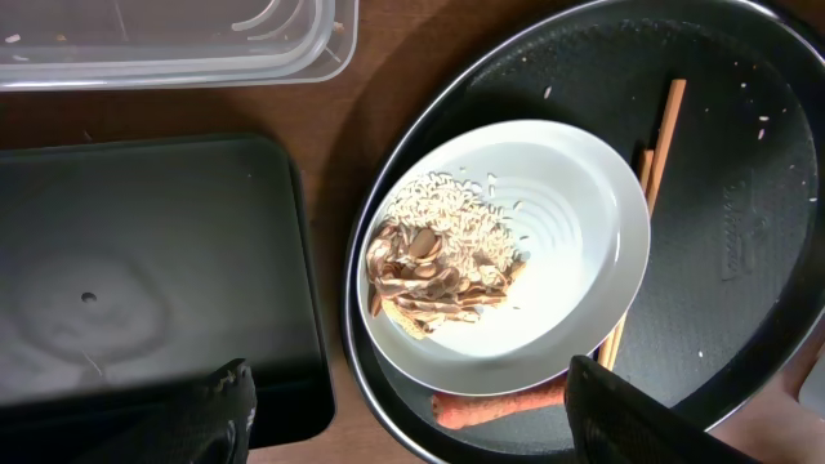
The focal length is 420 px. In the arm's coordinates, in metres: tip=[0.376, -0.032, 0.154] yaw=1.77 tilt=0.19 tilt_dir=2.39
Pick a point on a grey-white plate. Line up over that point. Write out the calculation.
Grey-white plate: at (566, 221)
Where the gripper would land: (374, 208)
Error right in the picture: about 0.123 m
Error up in the picture: about -0.019 m
Picture right, in the arm's axes = (cos(yaw), sin(yaw)) = (cos(1.77), sin(1.77)) = (-0.198, 0.980)
Picture up, in the arm's axes = (-sin(yaw), cos(yaw)) = (-0.980, -0.198)
Move = error right * picture right + error up * picture up = 0.123 * (-0.198, 0.980) + (-0.019) * (-0.980, -0.198) = (-0.006, 0.124) m
Goal = tip + move = (0.376, -0.032) + (-0.006, 0.124) = (0.370, 0.092) m
Distance to move = sqrt((-0.006)^2 + 0.124^2) = 0.124 m
Lined up already (within 0.02 m)? 0.124 >= 0.02, so no
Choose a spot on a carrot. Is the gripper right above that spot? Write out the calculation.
Carrot: at (496, 406)
Where the gripper would land: (374, 208)
Error right in the picture: about 0.083 m
Error up in the picture: about -0.149 m
Picture right, in the arm's axes = (cos(yaw), sin(yaw)) = (cos(1.77), sin(1.77)) = (-0.198, 0.980)
Picture up, in the arm's axes = (-sin(yaw), cos(yaw)) = (-0.980, -0.198)
Move = error right * picture right + error up * picture up = 0.083 * (-0.198, 0.980) + (-0.149) * (-0.980, -0.198) = (0.130, 0.111) m
Goal = tip + move = (0.376, -0.032) + (0.130, 0.111) = (0.506, 0.079) m
Distance to move = sqrt(0.130^2 + 0.111^2) = 0.171 m
Lined up (within 0.02 m)? 0.171 >= 0.02, so no
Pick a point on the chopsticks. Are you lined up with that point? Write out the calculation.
Chopsticks: at (665, 138)
Where the gripper would land: (374, 208)
Error right in the picture: about 0.182 m
Error up in the picture: about 0.033 m
Picture right, in the arm's axes = (cos(yaw), sin(yaw)) = (cos(1.77), sin(1.77)) = (-0.198, 0.980)
Picture up, in the arm's axes = (-sin(yaw), cos(yaw)) = (-0.980, -0.198)
Move = error right * picture right + error up * picture up = 0.182 * (-0.198, 0.980) + 0.033 * (-0.980, -0.198) = (-0.068, 0.172) m
Goal = tip + move = (0.376, -0.032) + (-0.068, 0.172) = (0.308, 0.140) m
Distance to move = sqrt((-0.068)^2 + 0.172^2) = 0.185 m
Lined up (within 0.02 m)? 0.185 >= 0.02, so no
